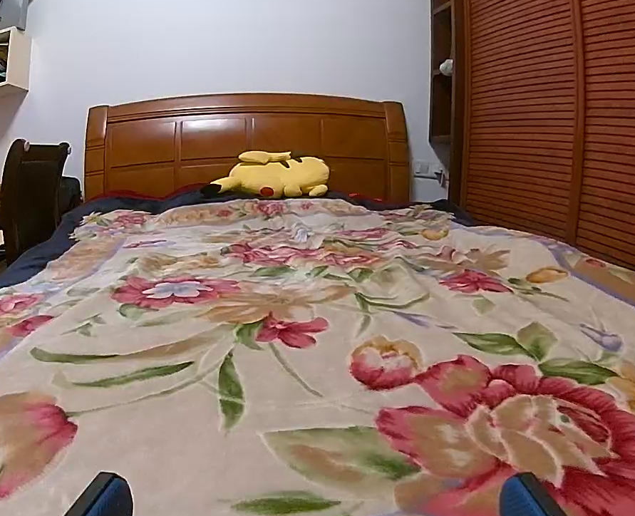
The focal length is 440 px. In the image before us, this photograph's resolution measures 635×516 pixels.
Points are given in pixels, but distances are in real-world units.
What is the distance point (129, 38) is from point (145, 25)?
9.1 centimetres

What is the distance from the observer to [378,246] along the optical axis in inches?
40.16

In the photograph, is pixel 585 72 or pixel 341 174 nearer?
pixel 585 72

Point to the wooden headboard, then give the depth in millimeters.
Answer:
(246, 145), 1785 millimeters

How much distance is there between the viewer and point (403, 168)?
6.425ft

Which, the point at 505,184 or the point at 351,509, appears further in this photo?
the point at 505,184

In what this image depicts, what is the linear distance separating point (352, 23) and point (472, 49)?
0.61 meters

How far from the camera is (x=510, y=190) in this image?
136.5cm

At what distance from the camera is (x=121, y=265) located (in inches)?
33.23

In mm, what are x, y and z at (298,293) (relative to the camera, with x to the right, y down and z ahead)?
(-28, 54, 667)

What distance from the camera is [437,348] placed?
0.49 meters

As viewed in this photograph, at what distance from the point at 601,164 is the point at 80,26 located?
2.06 m

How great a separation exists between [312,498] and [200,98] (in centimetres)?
180.6

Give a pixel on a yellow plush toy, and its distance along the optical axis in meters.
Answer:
[275, 173], 1.646 meters

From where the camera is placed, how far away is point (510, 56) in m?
1.31

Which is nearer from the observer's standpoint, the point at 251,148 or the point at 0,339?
the point at 0,339

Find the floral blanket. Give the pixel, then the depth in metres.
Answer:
[296,319], 0.567 metres

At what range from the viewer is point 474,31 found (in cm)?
150.5

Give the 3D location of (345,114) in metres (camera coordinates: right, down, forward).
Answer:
(0.119, -0.640, 1.876)

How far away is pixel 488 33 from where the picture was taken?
1419mm
